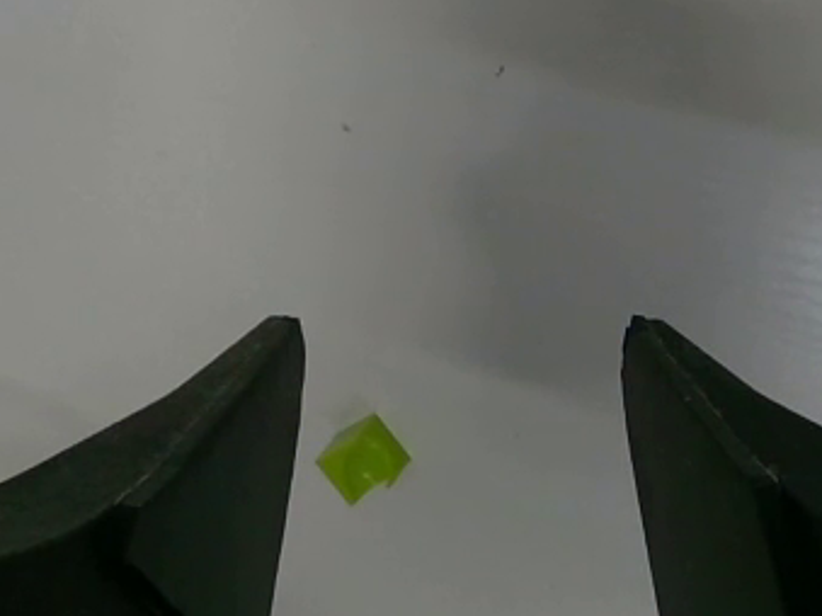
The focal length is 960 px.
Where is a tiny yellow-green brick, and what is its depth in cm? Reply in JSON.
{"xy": [362, 459], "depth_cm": 24.6}
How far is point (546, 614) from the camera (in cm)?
25.3
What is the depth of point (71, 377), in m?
0.288
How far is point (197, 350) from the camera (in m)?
0.264
